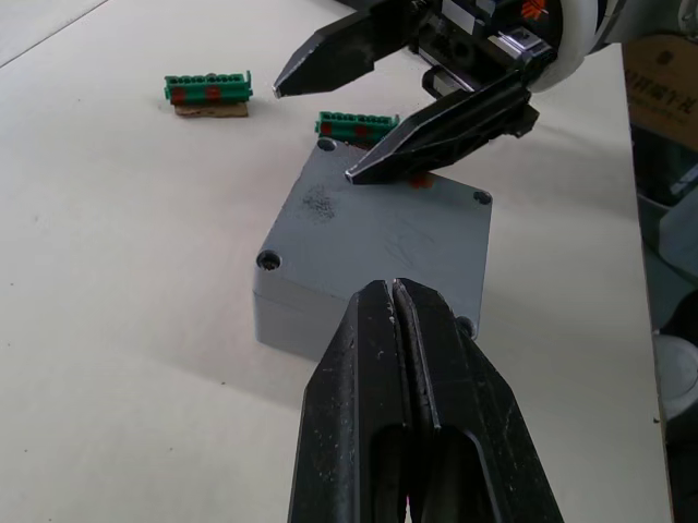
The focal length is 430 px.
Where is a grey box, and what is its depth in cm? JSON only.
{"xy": [340, 236], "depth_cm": 15.0}
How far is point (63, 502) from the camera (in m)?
0.142
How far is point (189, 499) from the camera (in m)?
0.149
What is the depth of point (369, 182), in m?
0.165
